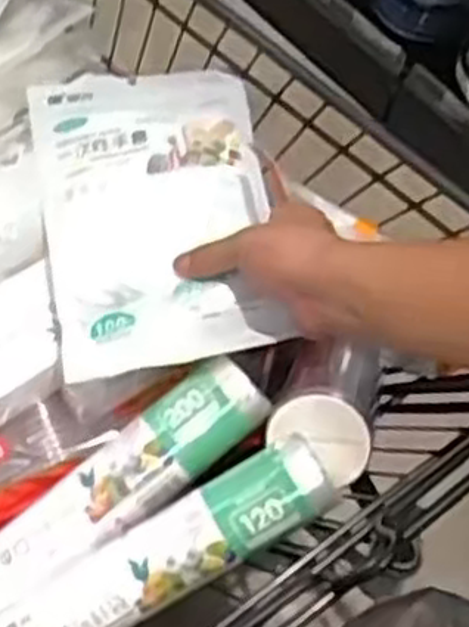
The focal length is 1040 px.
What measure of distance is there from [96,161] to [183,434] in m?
0.210

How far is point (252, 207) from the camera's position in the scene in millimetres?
732

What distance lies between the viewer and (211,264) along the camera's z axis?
0.681 metres

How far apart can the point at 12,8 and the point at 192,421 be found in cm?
46.7

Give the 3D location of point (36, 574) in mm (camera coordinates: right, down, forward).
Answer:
(-132, 173, 676)

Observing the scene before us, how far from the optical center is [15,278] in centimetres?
75.2

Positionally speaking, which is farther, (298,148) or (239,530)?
(298,148)

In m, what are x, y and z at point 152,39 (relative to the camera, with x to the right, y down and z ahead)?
(-0.068, -0.226, 0.863)

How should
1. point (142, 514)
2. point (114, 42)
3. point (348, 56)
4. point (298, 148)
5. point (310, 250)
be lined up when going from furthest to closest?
point (348, 56), point (114, 42), point (298, 148), point (142, 514), point (310, 250)

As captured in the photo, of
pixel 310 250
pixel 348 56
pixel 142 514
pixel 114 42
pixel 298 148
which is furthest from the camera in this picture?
pixel 348 56

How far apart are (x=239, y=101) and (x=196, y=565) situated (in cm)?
35.7

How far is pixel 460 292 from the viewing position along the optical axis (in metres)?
0.558

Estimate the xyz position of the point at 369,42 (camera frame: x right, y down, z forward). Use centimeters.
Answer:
(19.9, -40.5, 160.1)

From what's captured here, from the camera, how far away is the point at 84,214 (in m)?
0.729

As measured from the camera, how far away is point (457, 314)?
1.827 ft

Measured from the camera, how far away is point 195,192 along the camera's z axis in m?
0.733

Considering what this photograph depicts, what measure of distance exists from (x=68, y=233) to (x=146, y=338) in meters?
0.101

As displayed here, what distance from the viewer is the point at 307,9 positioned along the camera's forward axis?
1719 millimetres

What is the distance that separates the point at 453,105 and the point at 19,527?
3.681 ft

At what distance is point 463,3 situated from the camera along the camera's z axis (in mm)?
1465

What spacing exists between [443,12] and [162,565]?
1076 mm

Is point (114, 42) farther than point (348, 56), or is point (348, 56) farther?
point (348, 56)
